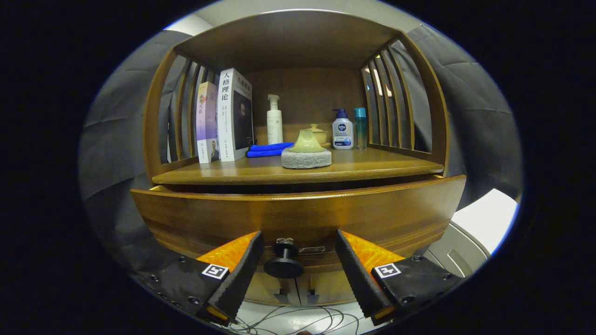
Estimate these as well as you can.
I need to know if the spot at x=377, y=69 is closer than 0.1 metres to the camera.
no
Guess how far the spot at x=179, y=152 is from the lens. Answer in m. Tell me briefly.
0.269 metres from the camera.
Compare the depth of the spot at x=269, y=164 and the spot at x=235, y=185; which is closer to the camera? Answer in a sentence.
The spot at x=235, y=185 is in front.
